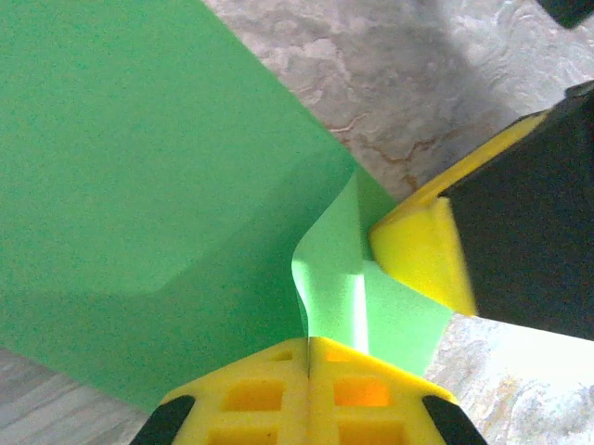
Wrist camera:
[request] Lining up with the green sheet at (168, 176) — what's the left/right and up/down move for the gripper? A rough figure will do.
[reply] Jog 38 millimeters left and 40 millimeters up.
[request] Still short of the green sheet at (168, 176) after the jaws advance 40 millimeters straight ahead? Answer yes or no.
[reply] No.
